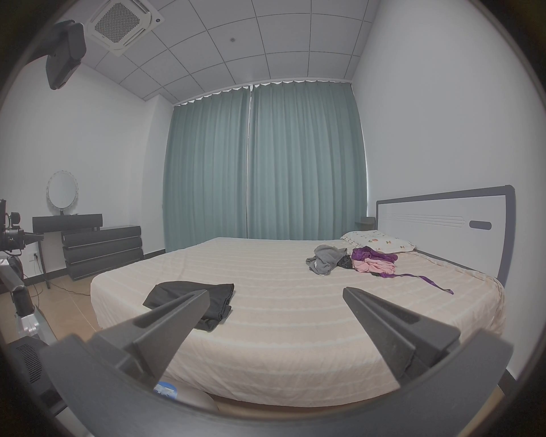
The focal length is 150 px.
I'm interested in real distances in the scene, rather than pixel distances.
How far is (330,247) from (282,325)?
1.848ft

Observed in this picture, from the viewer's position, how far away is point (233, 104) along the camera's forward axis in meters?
2.00

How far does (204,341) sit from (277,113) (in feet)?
8.16

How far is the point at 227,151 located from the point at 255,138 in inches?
18.49

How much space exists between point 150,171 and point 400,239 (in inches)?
131.49

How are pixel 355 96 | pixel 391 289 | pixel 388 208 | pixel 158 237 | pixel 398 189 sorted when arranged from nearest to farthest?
1. pixel 391 289
2. pixel 398 189
3. pixel 388 208
4. pixel 355 96
5. pixel 158 237

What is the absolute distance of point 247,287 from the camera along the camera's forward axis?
59.7 cm

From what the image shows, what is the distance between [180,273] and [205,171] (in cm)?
186.1

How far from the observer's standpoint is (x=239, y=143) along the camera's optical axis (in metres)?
2.01

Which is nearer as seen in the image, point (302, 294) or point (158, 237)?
point (302, 294)

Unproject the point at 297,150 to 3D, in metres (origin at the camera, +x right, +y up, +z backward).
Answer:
(0.336, 0.927, -1.901)

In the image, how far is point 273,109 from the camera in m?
1.92

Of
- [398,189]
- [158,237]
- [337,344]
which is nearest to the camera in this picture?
[337,344]

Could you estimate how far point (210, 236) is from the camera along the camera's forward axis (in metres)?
2.17

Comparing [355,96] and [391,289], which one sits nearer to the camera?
[391,289]

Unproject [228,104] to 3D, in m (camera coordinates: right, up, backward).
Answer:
(-0.742, 1.881, -2.017)

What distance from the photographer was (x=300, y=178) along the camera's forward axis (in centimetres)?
191.8

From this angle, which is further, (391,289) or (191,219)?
(191,219)

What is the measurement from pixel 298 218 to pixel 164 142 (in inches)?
106.84

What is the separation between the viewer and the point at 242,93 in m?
1.97

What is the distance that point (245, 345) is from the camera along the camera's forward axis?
0.29 meters

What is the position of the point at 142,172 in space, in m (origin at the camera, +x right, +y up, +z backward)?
(-2.071, 0.724, -1.798)

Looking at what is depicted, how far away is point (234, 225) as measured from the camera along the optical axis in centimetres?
208.7
